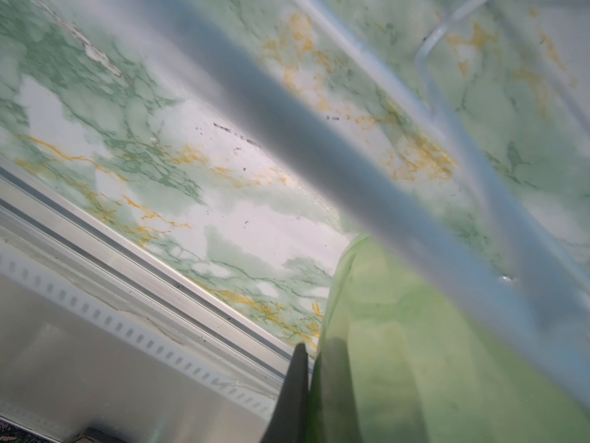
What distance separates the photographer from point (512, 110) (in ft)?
0.342

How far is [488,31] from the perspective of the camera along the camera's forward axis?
9.3 cm

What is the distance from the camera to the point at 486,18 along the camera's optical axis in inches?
3.58

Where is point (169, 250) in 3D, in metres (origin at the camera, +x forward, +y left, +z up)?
(0.193, 0.093, -0.020)

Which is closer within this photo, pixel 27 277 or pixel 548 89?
pixel 548 89

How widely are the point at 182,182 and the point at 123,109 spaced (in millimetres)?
46

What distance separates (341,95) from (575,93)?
10.0 centimetres

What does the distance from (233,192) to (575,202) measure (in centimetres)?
18.6

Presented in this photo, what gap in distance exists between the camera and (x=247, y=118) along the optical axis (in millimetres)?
131

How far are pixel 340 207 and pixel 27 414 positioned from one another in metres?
0.604

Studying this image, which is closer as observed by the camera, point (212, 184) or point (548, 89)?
point (548, 89)

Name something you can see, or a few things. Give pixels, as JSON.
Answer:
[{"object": "green tumbler", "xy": [416, 345]}]

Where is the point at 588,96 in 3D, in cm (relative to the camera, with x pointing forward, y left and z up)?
(9.5, -12.6, 5.0)

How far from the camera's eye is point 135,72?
0.131 meters

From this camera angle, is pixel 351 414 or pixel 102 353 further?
pixel 102 353

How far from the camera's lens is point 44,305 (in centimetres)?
25.9

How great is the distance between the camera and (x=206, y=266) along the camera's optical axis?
0.194 meters

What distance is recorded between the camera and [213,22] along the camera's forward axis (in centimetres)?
11.2
